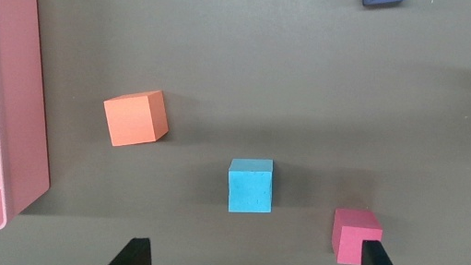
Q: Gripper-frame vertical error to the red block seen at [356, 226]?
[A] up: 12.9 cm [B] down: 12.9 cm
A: B
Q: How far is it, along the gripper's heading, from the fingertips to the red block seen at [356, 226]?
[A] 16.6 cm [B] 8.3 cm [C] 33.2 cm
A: C
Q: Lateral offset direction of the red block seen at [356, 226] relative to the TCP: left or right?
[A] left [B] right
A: B
